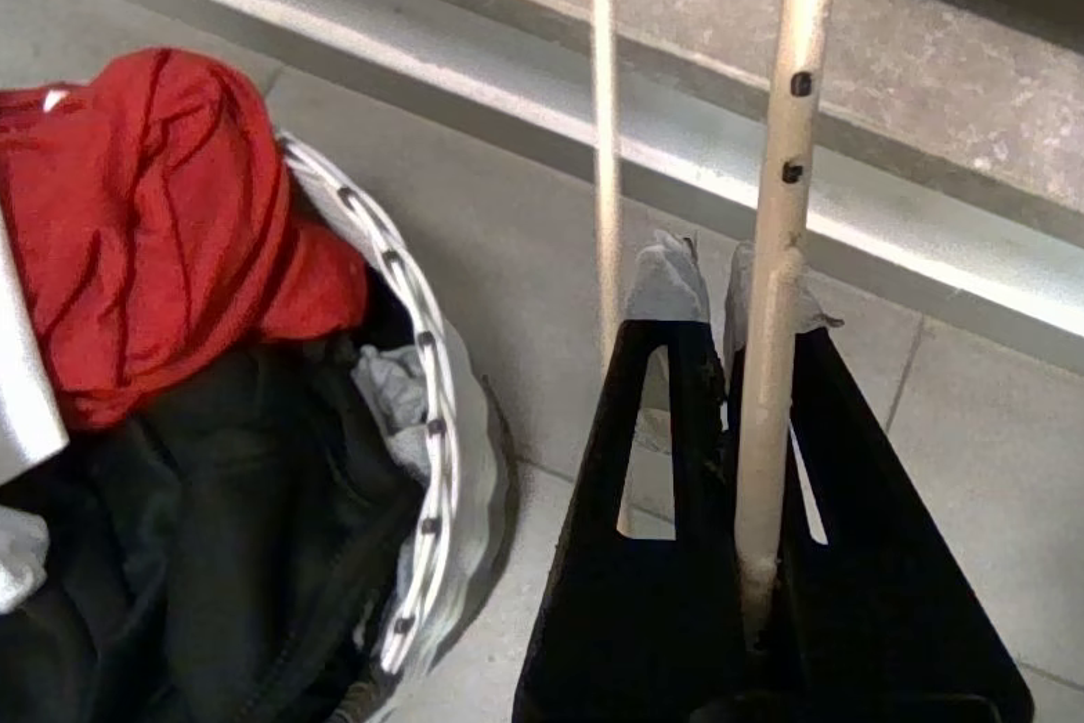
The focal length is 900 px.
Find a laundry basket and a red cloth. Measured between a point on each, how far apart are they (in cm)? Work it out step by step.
Laundry basket: at (459, 534), depth ≈ 37.8 cm
Red cloth: at (170, 257), depth ≈ 37.0 cm
Gap in the image plane ≈ 16.6 cm
Depth gap = 37.8 − 37.0 = 0.8 cm
Distance = √(gap in the image plane² + depth gap²) = √(16.6² + 0.8²) = 16.6 cm
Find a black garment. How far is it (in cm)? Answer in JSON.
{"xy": [176, 658], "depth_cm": 35.6}
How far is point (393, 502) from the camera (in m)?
0.390
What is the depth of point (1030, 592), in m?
0.691
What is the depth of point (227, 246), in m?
0.383
